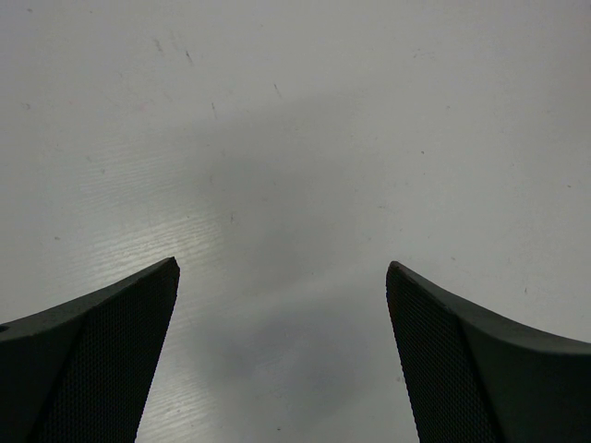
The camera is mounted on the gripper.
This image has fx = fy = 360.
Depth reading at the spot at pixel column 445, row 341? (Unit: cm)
Roughly 8.9 cm.
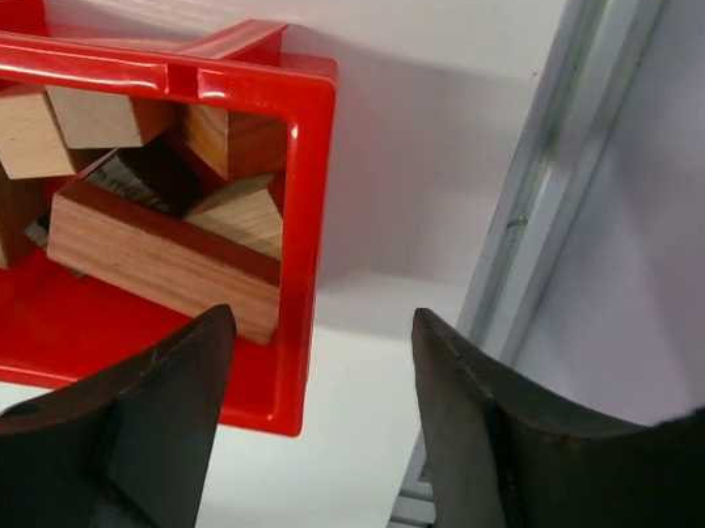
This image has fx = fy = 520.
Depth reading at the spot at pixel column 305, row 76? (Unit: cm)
Roughly 11.2 cm.
